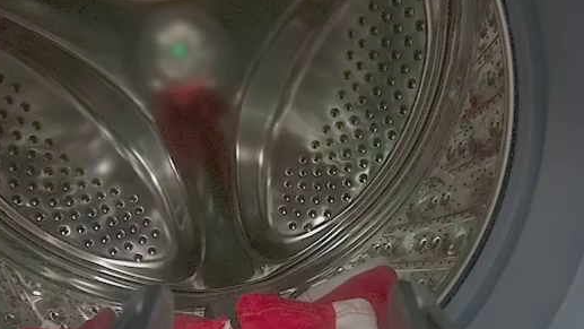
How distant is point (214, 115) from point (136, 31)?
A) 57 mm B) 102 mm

B)

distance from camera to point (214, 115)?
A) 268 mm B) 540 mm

B)

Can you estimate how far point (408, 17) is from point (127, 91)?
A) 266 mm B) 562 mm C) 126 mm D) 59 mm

A)

